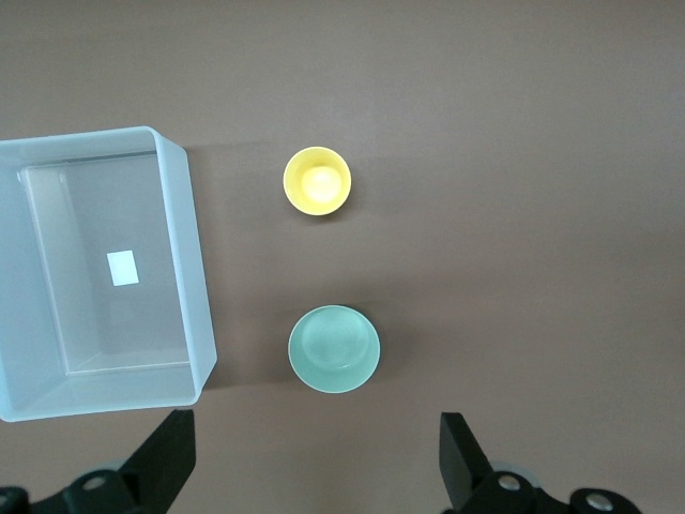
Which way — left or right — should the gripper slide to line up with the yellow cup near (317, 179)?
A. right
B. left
B.
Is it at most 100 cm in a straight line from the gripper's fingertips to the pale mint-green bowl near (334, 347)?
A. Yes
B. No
A.
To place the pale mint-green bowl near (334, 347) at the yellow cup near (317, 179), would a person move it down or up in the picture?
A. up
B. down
A.
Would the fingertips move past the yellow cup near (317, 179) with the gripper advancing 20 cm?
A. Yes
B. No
B.
